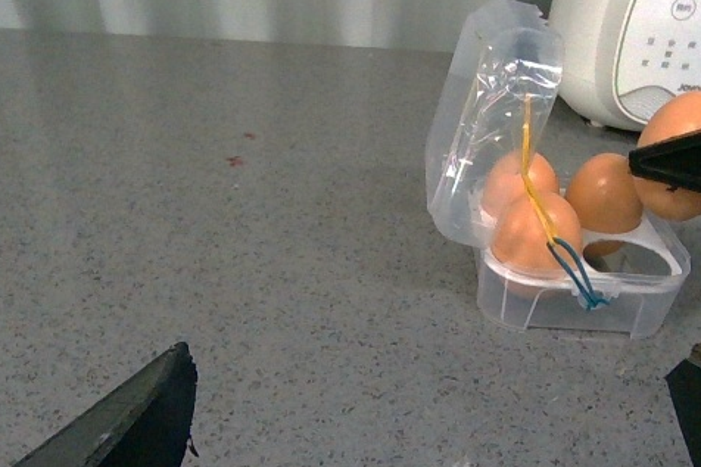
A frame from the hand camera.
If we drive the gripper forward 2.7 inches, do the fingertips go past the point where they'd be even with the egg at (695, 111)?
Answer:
no
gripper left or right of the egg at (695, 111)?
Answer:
left
